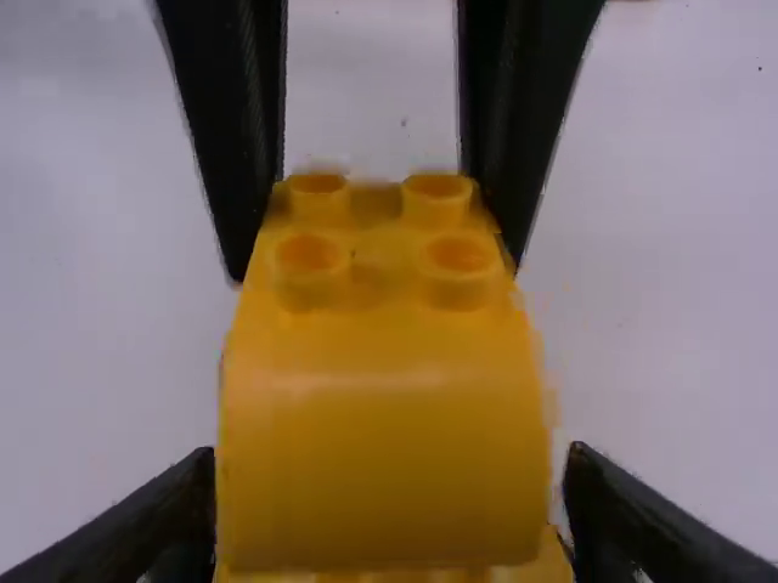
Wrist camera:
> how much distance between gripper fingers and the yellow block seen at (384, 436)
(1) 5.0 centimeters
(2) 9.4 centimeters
1
